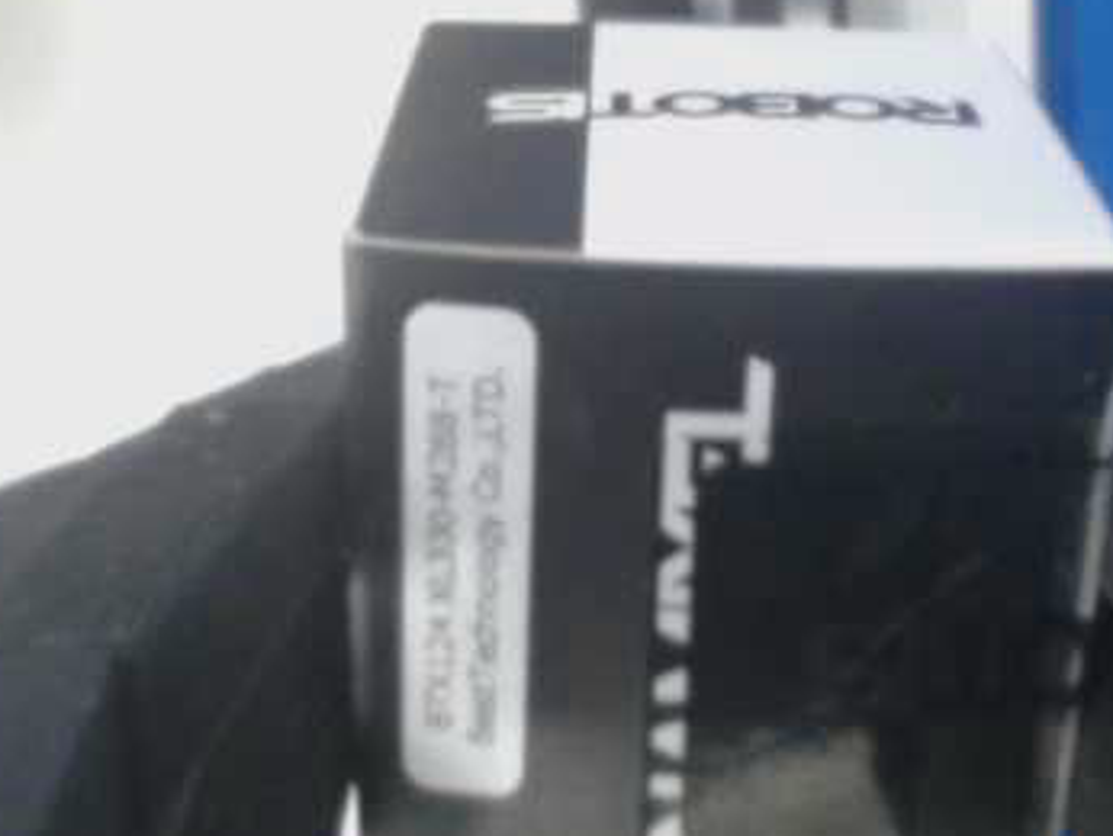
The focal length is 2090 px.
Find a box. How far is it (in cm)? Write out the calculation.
Pixel: (738, 323)
Opposite edges: (355, 504), (1104, 504)
Apparent span = 1104 − 355 = 749 px
Actual span ≈ 4.2 cm
Distance from the camera = focal length × actual span / apparent span = 2090 × 4.2 / 749 = 11.7 cm
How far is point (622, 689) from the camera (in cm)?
12.0
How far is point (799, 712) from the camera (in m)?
0.12
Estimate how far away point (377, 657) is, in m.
0.12
